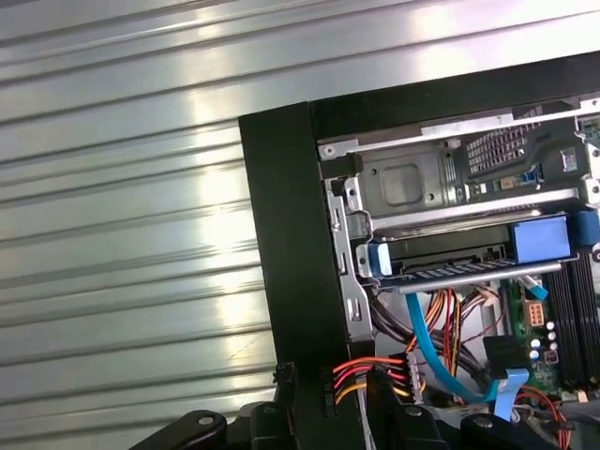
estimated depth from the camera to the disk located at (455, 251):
19.4 centimetres
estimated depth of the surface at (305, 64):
35.0 centimetres
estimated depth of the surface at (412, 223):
19.5 centimetres
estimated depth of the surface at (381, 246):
18.6 centimetres
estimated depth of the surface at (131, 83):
35.8 centimetres
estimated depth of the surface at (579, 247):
18.9 centimetres
